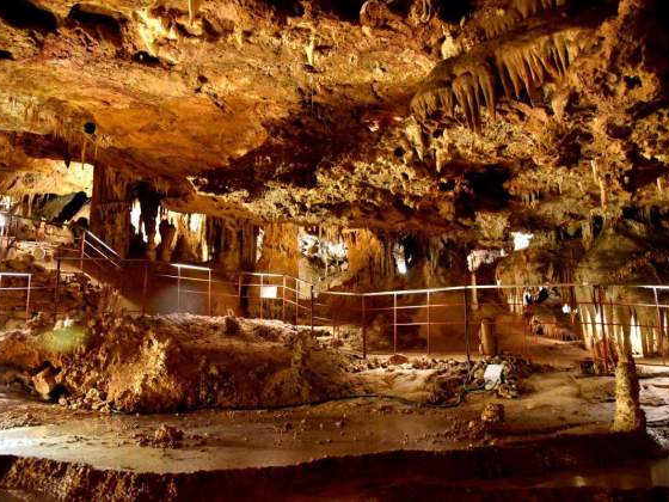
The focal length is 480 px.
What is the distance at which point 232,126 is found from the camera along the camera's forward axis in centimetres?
856

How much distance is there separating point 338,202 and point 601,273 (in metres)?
6.91

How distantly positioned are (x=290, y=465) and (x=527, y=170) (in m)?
7.59

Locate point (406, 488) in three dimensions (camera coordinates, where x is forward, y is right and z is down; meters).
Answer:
(4.32, 0.65, 2.13)

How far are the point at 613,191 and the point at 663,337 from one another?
354 cm

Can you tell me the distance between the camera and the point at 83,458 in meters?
4.63

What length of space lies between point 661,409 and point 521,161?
15.7ft

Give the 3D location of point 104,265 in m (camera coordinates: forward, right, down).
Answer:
(13.21, -6.25, 0.41)

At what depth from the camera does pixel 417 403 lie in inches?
299

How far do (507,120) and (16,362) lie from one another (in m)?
8.72

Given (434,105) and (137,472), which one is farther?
(434,105)

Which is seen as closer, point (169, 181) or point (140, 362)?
point (140, 362)

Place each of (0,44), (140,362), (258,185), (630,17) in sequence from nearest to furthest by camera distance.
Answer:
(630,17) < (0,44) < (140,362) < (258,185)

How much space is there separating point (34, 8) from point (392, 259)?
595 inches

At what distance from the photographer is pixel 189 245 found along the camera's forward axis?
659 inches

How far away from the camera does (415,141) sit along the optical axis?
8.34 m

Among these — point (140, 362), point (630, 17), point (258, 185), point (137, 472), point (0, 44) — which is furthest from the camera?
point (258, 185)

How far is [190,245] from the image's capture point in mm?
16743

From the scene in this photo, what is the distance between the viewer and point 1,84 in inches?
294

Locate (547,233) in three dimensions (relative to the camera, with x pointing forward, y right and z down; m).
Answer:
(14.20, 6.35, -0.52)

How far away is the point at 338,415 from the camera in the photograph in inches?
280

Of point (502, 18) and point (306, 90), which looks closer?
point (502, 18)

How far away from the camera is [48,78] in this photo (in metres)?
7.21
